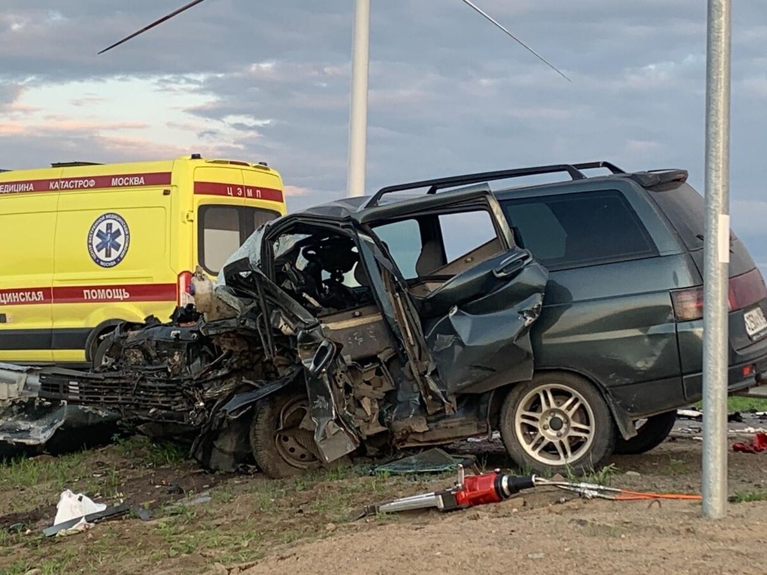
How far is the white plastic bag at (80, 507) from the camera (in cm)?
678.9
